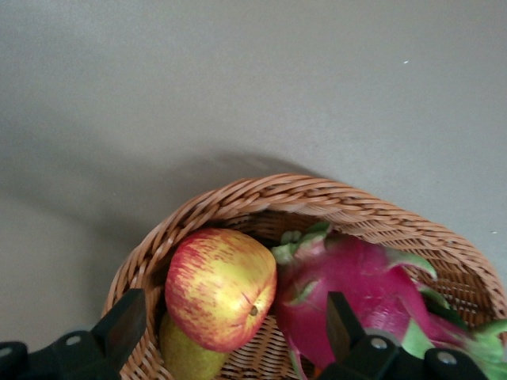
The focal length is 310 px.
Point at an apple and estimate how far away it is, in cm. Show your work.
Pixel: (221, 289)
Endpoints: (192, 339), (244, 234)
Span in pixels = sqrt((244 - 192)**2 + (339 - 234)**2) = 117 px
True span ~ 7.0 cm
Distance = focal length * true span / span in pixels = 310 * 7.0 / 117 = 18.5 cm
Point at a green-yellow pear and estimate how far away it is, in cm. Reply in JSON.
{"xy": [186, 361], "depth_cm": 22.0}
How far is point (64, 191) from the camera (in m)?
0.235
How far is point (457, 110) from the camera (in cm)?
28.0
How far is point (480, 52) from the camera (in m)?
0.269
